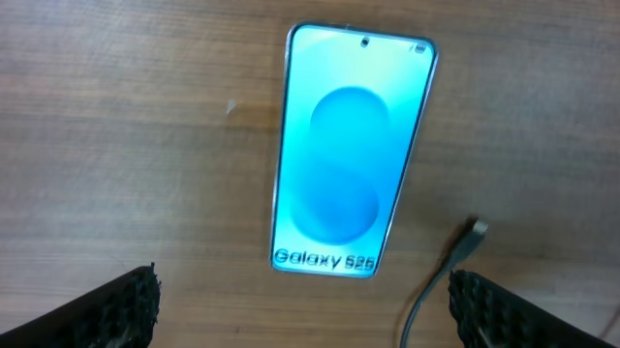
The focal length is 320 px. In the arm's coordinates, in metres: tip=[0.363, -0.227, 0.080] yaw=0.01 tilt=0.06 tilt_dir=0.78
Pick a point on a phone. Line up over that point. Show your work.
Phone: at (358, 72)
Going straight down, the gripper lands at: (302, 172)
Error right in the picture ≈ 0.028 m
Error up in the picture ≈ 0.054 m
Picture right, in the arm's axes = (cos(yaw), sin(yaw)) = (cos(0.01), sin(0.01)) = (1.000, 0.010)
Picture up, in the arm's axes = (-sin(yaw), cos(yaw)) = (-0.010, 1.000)
Move = error right × picture right + error up × picture up = 0.028 × (1.000, 0.010) + 0.054 × (-0.010, 1.000) = (0.027, 0.054) m
Target = tip + move = (0.363, -0.227) + (0.027, 0.054) = (0.390, -0.173) m
Distance to move = √(0.027² + 0.054²) = 0.060 m
Lined up to begin with (within 0.02 m)? 0.060 ≥ 0.02, so no
